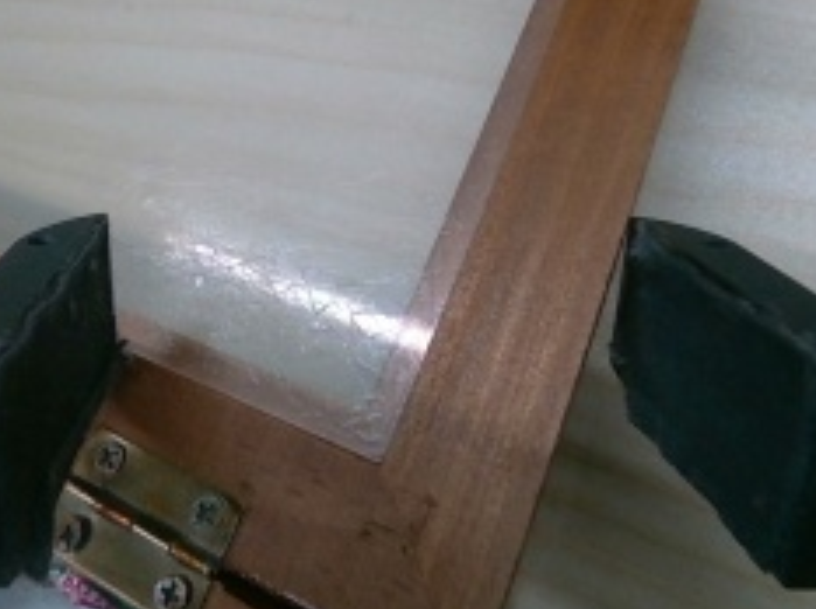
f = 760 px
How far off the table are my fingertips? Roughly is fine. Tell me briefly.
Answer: The drop is 3 centimetres.
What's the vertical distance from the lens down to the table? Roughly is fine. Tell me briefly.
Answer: It's 14 centimetres up.
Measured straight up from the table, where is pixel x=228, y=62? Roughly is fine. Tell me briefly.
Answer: Its height is 0 centimetres.
